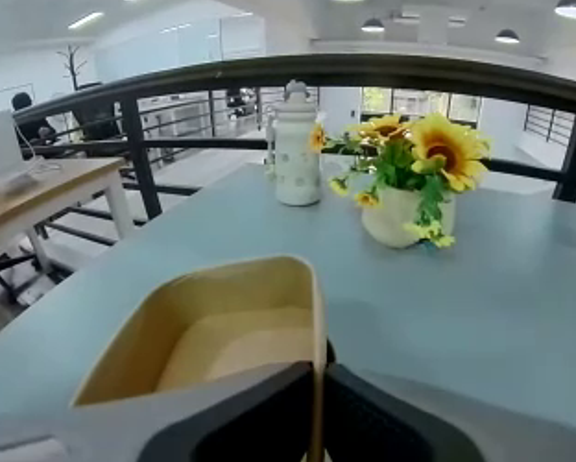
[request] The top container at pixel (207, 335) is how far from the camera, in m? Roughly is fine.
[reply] 0.18
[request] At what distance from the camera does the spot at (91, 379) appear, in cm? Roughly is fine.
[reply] 14
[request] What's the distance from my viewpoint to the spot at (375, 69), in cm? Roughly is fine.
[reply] 56
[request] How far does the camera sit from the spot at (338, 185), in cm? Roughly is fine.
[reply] 37
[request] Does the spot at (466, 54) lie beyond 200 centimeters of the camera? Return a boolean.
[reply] True
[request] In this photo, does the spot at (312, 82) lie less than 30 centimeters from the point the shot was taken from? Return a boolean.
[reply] False
